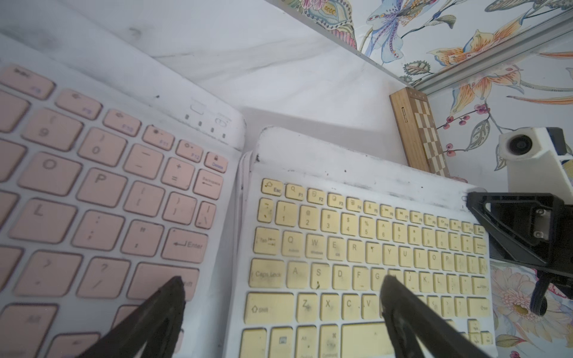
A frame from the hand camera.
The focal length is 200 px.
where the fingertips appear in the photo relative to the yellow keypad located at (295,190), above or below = below
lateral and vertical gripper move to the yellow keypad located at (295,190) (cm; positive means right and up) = 0.8, 1.8
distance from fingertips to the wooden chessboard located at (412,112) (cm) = 36.2
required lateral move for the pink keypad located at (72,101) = left
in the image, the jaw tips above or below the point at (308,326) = above
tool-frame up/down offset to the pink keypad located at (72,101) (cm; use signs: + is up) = 7.5
